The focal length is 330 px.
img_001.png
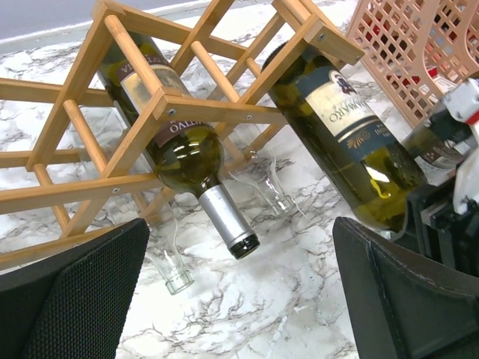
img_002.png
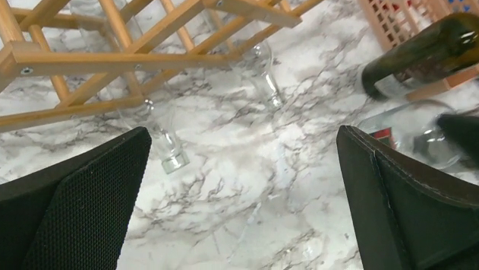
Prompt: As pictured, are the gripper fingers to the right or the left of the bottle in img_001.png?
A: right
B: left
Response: B

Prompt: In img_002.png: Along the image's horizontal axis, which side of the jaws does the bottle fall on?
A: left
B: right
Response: B

